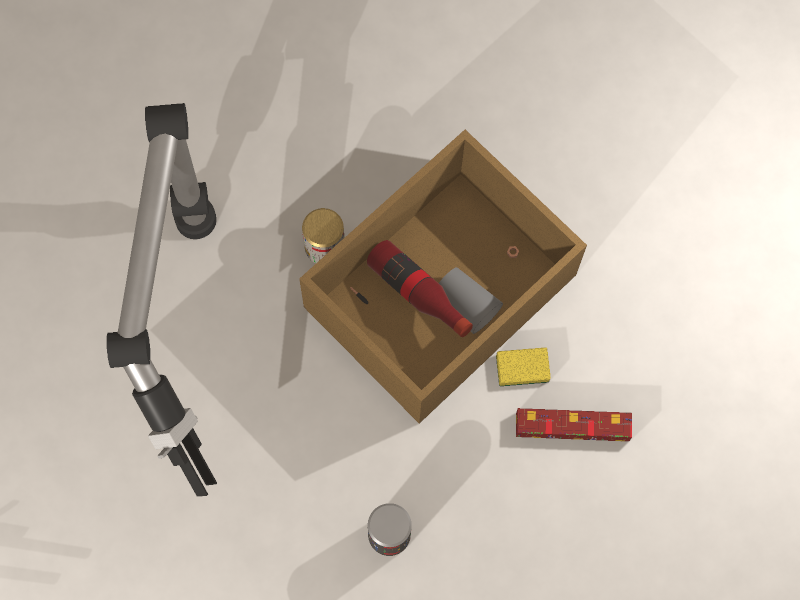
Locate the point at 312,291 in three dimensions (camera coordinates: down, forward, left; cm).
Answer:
(-1.5, 282.6, 15.0)

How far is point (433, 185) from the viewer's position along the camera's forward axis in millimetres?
2985

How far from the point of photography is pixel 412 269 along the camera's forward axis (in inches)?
115.48

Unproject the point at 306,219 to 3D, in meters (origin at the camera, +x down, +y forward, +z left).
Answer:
(-0.143, 2.928, 0.166)

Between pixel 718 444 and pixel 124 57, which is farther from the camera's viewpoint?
pixel 124 57

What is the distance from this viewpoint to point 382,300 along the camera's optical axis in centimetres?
299.7

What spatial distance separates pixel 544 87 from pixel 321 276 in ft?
1.975

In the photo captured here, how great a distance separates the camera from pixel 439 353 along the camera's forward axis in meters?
2.969

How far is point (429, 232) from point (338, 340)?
267mm

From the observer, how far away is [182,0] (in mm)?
3174

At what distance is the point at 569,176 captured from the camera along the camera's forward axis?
121.07 inches

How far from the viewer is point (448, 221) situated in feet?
9.985

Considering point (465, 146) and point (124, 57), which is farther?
point (124, 57)

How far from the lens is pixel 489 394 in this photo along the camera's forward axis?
2.951 m

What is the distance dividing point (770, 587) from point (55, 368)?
131.5cm

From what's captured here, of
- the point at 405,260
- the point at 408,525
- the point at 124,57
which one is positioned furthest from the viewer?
the point at 124,57

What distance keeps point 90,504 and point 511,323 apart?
2.623 feet

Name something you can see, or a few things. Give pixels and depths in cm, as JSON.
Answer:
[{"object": "can", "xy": [321, 232], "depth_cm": 292.1}]
